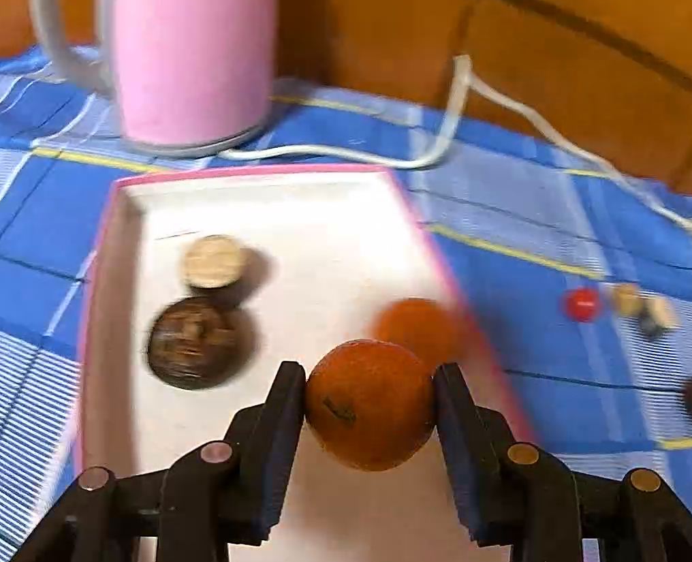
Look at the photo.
**Question:** Please report the distance between the lens and the surface at (530, 151).
**Answer:** 41.9 cm, roughly.

**Question:** How far does the camera sit from the surface at (515, 366)?
**Answer:** 23.6 cm from the camera.

**Question:** How far does the surface at (584, 510) lie from the point of view of this shot?
**Answer:** Somewhere near 6.1 cm.

**Question:** How far is the surface at (573, 426) located from the surface at (515, 366)?
**Answer:** Approximately 5.4 cm.

**Question:** From the camera, how far is the surface at (573, 426)?
**Answer:** Roughly 21.3 cm from the viewpoint.

**Question:** Need the camera-distance difference: the surface at (373, 226) minus the surface at (246, 353).
**Answer:** Looks like 7.7 cm.

